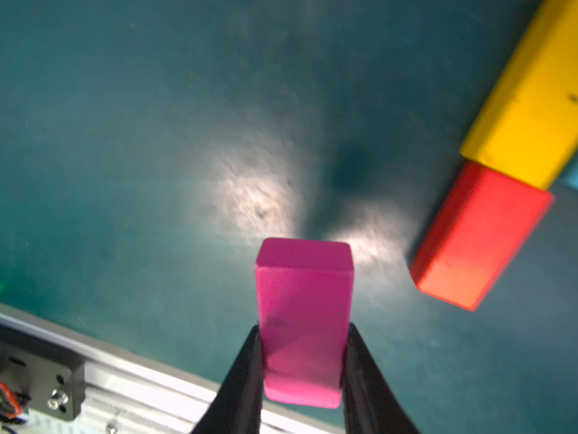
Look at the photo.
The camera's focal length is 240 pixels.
Input: How far are the red block at pixel <491, 211> and the magenta block at pixel <303, 272> from each other? [centimeters]
Output: 8.9
Input: Order the magenta block at pixel <303, 272> and the red block at pixel <491, 211> by distance to the camera: which is closest?
Output: magenta block
Input: Roughly how long would you say the magenta block at pixel <303, 272> is? [centimeters]
Output: 6.0
Input: check: width of the magenta block at pixel <303, 272> < 1.5 cm? Return a boolean.
Output: false
